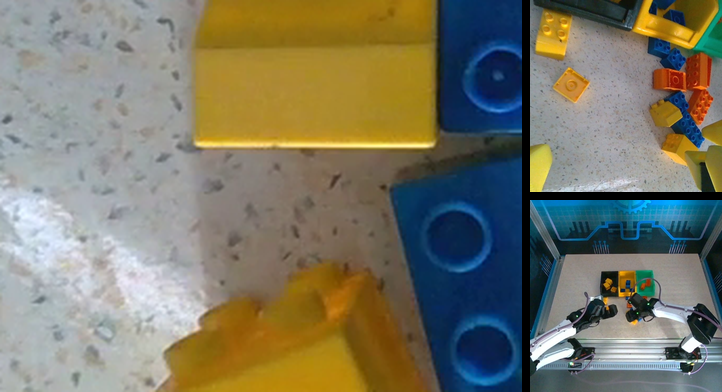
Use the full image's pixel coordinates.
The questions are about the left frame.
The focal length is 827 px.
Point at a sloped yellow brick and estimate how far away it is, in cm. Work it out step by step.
Position in the image: (316, 64)
Opposite edges: (198, 25), (436, 25)
Span in the image = 436 − 198 = 238 px
Real span ≈ 3.1 cm
Depth = focal length × real span / span in the image = 827 × 3.1 / 238 = 10.8 cm
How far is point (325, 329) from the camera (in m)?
0.110
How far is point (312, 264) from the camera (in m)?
0.140
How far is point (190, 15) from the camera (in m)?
0.141
